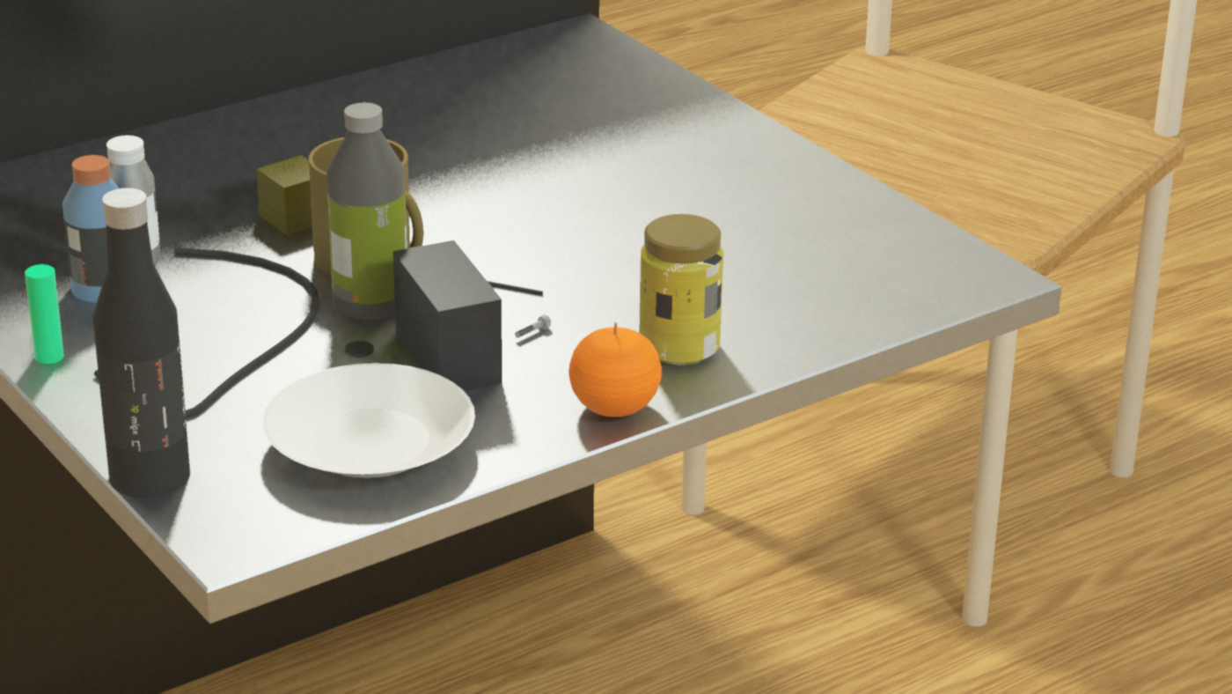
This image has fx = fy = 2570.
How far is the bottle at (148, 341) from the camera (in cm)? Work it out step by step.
True span ≈ 6.0 cm
Edges: (95, 346), (179, 339)
Span in the image = √((179 − 95)² + (346 − 339)²) = 84 px
Distance = focal length × true span / span in the image = 2570 × 6.0 / 84 = 183.6 cm
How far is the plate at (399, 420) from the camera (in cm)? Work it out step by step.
True span ≈ 15.9 cm
Edges: (263, 420), (473, 420)
Span in the image = 473 − 263 = 210 px
Distance = focal length × true span / span in the image = 2570 × 15.9 / 210 = 194.6 cm
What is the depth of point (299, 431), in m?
1.952
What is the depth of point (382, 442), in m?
1.949
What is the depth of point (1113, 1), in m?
4.471
